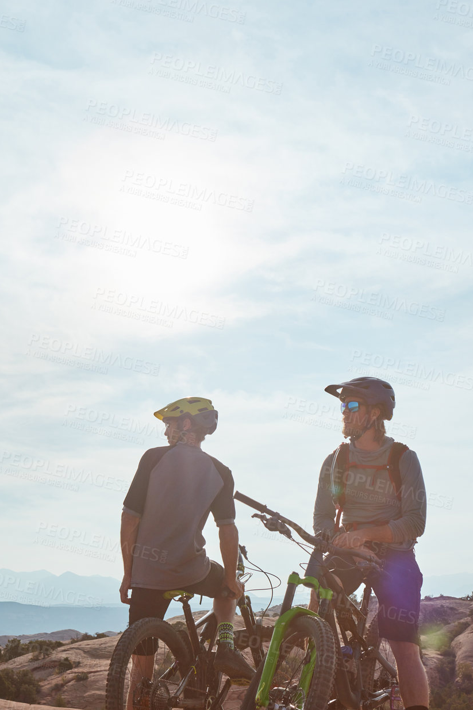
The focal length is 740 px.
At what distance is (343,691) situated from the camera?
5009mm

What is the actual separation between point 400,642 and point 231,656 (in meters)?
1.40

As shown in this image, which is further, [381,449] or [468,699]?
[468,699]

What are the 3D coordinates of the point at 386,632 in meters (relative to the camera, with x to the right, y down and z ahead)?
(1.10, 2.05, 5.39)

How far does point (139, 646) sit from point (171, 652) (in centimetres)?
55

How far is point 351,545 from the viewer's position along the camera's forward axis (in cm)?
537

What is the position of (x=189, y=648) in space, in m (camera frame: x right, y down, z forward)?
(-0.38, 2.36, 5.87)

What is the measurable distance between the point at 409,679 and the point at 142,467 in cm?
260

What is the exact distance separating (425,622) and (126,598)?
95.7 feet

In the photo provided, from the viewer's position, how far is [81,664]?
957 inches

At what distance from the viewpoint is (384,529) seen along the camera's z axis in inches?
214

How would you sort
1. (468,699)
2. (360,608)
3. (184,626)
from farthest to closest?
(468,699) → (184,626) → (360,608)

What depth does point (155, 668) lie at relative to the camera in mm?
5872

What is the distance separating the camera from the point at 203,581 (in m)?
6.06

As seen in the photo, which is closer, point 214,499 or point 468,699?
point 214,499

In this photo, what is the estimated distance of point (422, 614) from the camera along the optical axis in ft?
109

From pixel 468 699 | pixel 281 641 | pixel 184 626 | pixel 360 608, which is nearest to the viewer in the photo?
pixel 281 641

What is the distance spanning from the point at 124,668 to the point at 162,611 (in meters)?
0.96

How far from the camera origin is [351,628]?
5479 mm

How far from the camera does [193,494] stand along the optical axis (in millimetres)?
6043

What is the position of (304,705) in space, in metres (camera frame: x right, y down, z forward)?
(0.39, 2.01, 4.21)

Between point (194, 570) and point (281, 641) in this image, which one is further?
point (194, 570)

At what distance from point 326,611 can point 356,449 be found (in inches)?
53.7
